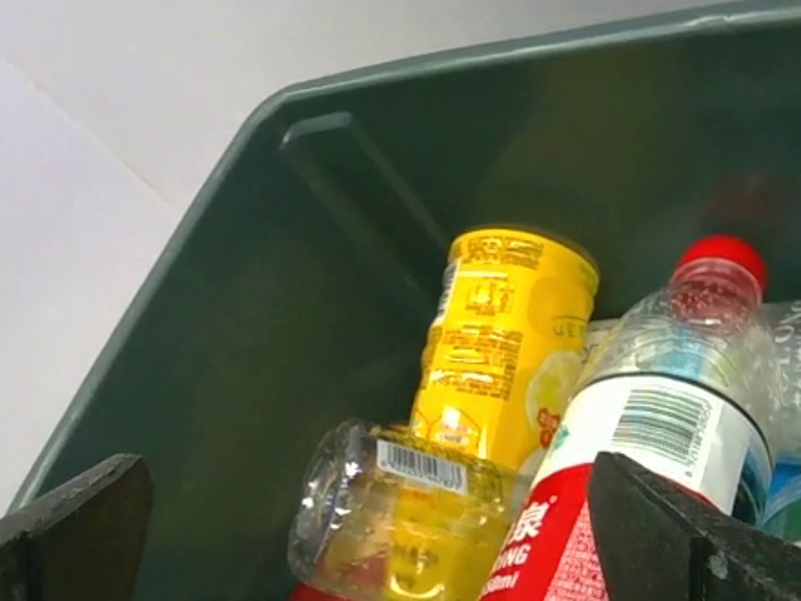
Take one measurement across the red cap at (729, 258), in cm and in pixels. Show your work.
Real span ~ 2.8 cm
Opposite edges: (689, 249), (765, 267)
Apparent span = sqrt((765 - 689)**2 + (267 - 249)**2) = 78 px
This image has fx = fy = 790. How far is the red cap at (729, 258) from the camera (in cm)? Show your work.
Depth = focal length * real span / apparent span = 790 * 2.8 / 78 = 28.4 cm
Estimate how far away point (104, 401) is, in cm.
30.3
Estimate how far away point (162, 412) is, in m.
0.32
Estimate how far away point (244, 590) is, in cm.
35.0
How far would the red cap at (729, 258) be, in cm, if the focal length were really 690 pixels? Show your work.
Depth = focal length * real span / apparent span = 690 * 2.8 / 78 = 24.8 cm
